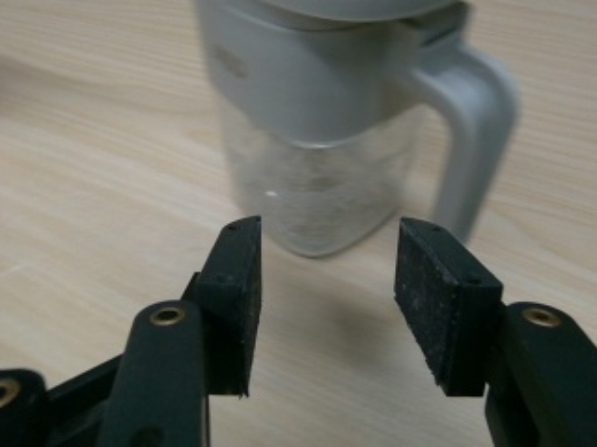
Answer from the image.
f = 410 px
Say the depth of the spot at pixel (247,205).
approx. 18.4 cm

Tell me how much more distant the spot at pixel (258,190) is than the spot at pixel (368,30).
approx. 6.1 cm

Is the spot at pixel (452,425) nearer than 30 cm to the camera or not? Yes or no?
yes

Is the spot at pixel (148,233) in excess of 30 cm from the lens? Yes or no?
no

Need depth of the spot at pixel (293,304) from the camera.
approx. 16.6 cm

How far is the spot at pixel (452,425) to the spot at pixel (293,304)?
approx. 7.1 cm

How far does the spot at pixel (55,248) lie from the point of view of this shot?
approx. 18.5 cm

